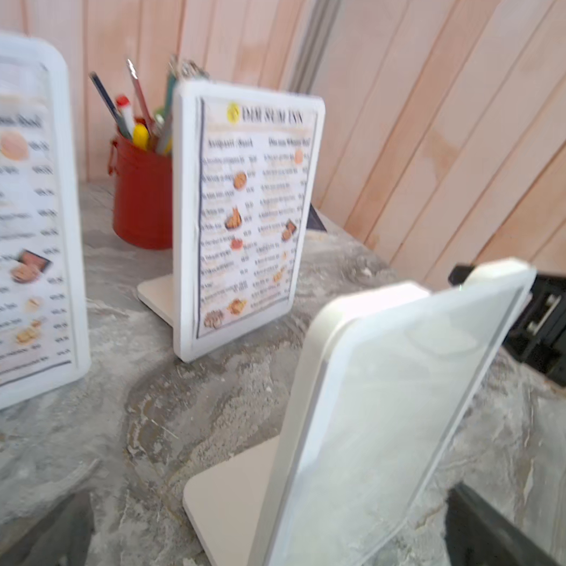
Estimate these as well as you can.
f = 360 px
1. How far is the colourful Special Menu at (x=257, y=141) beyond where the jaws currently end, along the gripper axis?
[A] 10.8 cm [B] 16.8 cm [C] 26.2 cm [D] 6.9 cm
[C] 26.2 cm
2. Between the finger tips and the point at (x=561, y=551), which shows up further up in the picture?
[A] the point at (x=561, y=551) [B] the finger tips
[B] the finger tips
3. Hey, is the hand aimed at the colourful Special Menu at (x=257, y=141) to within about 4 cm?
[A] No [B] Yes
[A] No
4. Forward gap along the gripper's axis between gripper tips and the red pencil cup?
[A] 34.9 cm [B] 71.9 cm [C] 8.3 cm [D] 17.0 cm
[A] 34.9 cm
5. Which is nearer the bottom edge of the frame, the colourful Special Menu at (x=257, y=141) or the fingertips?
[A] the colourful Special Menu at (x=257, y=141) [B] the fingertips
[B] the fingertips
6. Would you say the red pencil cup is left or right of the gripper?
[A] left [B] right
[A] left
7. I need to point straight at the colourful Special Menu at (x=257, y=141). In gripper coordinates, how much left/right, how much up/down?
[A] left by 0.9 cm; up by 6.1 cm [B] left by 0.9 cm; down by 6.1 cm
[A] left by 0.9 cm; up by 6.1 cm
